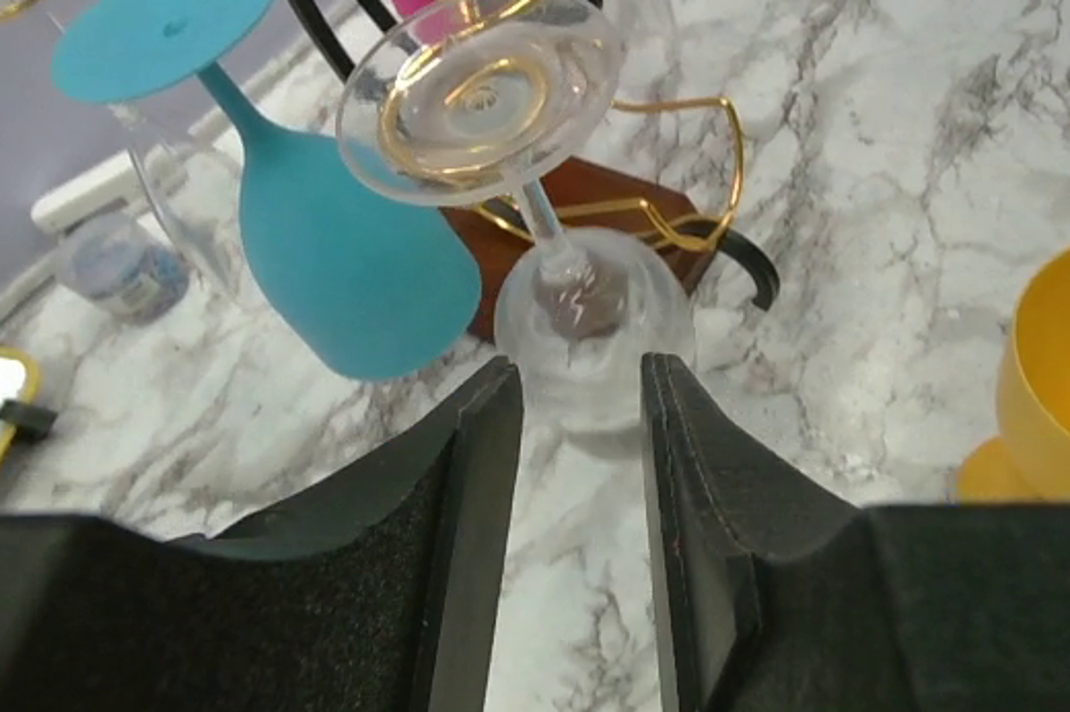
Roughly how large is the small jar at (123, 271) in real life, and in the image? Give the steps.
True span: about 7.8 cm
Endpoints: (72, 231), (167, 307)
Apparent span = sqrt((167 - 72)^2 + (307 - 231)^2) = 122 px
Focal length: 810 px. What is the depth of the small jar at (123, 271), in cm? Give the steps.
Distance from the camera = focal length * true span / apparent span = 810 * 7.8 / 122 = 51.8 cm
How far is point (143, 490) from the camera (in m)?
0.47
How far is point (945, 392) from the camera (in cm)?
40.9
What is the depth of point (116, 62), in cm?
24.0
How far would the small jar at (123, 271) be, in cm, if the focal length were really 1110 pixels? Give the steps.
Distance from the camera = focal length * true span / apparent span = 1110 * 7.8 / 122 = 71.0 cm
